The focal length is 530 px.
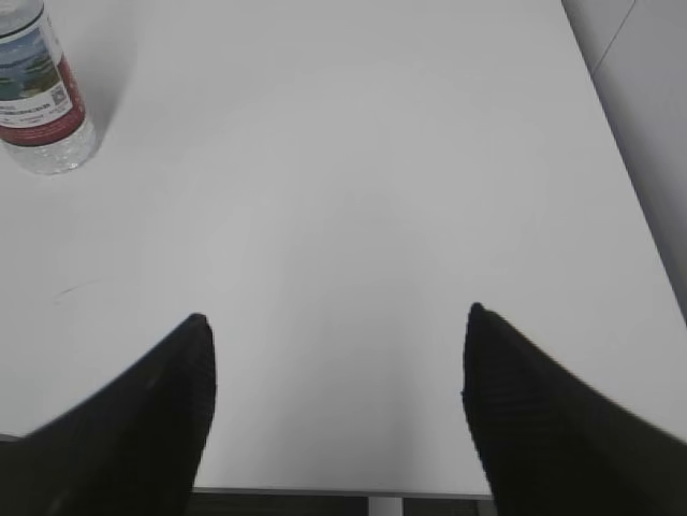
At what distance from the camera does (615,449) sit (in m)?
0.07

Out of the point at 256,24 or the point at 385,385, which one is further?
the point at 256,24

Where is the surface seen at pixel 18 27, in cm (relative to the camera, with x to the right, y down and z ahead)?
(-19.8, -12.8, 32.1)

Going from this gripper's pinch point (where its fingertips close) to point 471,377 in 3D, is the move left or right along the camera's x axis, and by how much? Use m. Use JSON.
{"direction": "right", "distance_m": 0.029}

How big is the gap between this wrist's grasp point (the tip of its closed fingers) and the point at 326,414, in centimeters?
22.8

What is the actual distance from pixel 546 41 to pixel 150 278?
0.48 metres

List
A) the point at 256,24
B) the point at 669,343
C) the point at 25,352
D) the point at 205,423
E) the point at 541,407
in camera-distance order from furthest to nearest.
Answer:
1. the point at 256,24
2. the point at 669,343
3. the point at 25,352
4. the point at 205,423
5. the point at 541,407

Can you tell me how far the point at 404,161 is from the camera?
46.0cm

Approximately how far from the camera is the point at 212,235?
399 millimetres

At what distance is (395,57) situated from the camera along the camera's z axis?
0.54 metres

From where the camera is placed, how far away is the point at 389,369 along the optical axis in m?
0.35

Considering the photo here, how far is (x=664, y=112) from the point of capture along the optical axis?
46.7 centimetres

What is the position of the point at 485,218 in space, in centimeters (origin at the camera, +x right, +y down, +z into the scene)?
(11.5, -1.6, 43.3)

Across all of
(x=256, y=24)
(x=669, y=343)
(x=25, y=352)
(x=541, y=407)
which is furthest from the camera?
(x=256, y=24)

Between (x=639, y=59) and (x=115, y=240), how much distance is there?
0.49 meters

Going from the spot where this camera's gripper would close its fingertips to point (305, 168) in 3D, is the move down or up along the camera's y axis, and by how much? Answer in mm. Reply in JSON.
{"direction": "up", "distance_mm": 85}

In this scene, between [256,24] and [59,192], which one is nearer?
[59,192]

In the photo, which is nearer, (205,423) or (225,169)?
(205,423)

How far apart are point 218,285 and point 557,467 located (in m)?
0.32

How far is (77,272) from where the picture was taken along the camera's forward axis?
0.37m

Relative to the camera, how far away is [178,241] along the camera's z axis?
0.39m

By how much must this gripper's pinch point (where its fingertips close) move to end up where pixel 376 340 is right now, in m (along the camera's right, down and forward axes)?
(0.022, 0.045, 0.242)

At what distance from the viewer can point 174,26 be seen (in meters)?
0.54

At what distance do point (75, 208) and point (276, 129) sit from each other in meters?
0.17

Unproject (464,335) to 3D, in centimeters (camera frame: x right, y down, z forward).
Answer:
(8.3, 6.8, 37.1)

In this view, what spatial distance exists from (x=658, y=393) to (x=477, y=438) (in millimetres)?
315

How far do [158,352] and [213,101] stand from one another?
1.370 feet
